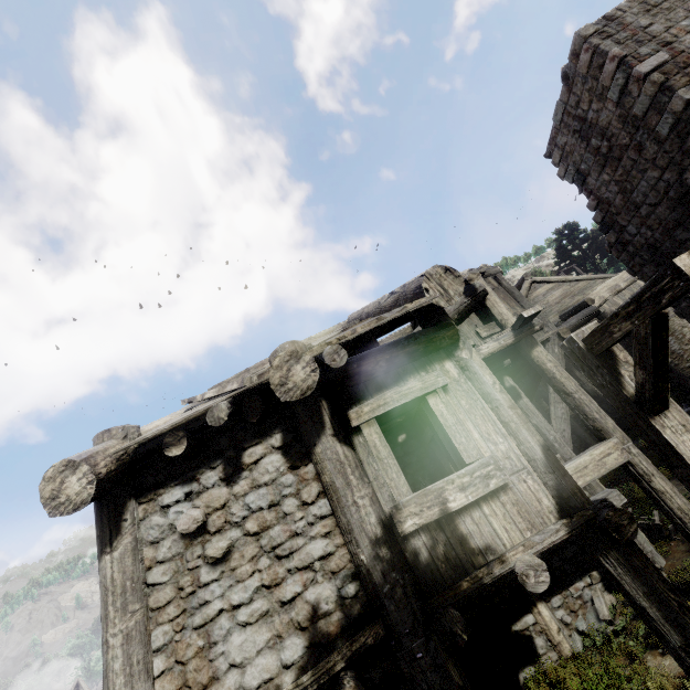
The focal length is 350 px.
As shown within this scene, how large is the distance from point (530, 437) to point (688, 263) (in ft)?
8.27

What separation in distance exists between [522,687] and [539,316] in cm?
843

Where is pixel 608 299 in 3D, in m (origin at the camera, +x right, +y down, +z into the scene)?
(13.83, -2.36, 18.58)

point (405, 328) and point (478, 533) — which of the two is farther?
point (405, 328)

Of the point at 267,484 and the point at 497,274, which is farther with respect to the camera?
the point at 497,274

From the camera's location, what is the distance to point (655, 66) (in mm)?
8736

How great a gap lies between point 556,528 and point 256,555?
3.18 meters

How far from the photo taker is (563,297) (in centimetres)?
1910

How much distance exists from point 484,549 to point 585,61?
12963 mm

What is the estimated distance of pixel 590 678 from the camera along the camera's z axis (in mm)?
5904

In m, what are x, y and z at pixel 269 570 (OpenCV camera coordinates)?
(-0.79, 2.39, 3.72)

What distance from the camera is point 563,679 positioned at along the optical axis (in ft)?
20.1

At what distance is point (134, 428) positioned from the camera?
15.4 ft

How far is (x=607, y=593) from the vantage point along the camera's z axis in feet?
23.6

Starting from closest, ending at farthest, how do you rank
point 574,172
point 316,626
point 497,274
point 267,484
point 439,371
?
1. point 316,626
2. point 267,484
3. point 439,371
4. point 497,274
5. point 574,172

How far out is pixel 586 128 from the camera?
36.9 ft

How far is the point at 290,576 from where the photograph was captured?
367 centimetres

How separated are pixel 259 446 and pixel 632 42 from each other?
1331cm

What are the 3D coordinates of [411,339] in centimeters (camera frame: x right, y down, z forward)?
(92, -7, 488)

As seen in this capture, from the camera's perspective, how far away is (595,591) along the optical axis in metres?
7.17

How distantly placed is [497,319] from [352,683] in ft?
22.5

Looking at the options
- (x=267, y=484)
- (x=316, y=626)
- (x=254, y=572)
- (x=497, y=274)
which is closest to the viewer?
(x=316, y=626)

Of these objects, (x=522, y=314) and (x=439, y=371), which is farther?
(x=522, y=314)
